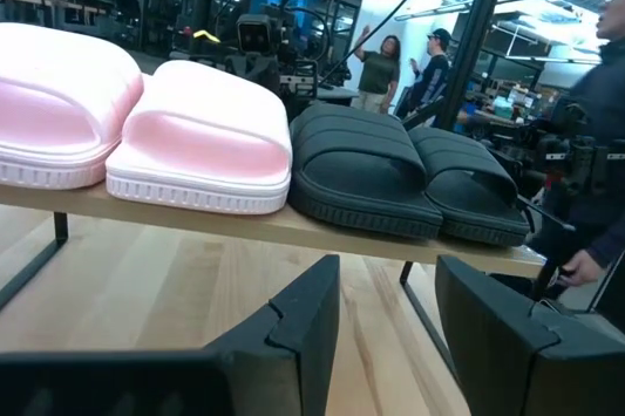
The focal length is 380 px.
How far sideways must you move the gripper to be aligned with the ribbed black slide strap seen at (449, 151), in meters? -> right: 0.062 meters
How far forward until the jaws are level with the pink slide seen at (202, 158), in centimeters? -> around 12.5 centimeters
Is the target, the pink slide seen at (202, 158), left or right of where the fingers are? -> left
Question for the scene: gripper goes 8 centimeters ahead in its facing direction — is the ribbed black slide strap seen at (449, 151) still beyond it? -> yes
